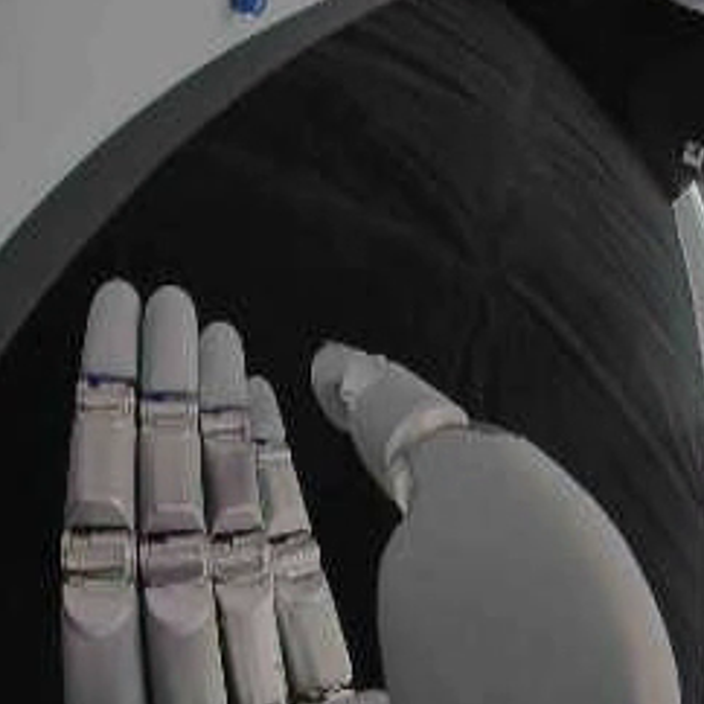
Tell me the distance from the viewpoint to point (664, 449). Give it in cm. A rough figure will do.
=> 129cm
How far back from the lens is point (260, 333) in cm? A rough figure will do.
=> 71cm
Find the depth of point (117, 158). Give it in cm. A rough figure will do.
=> 23cm
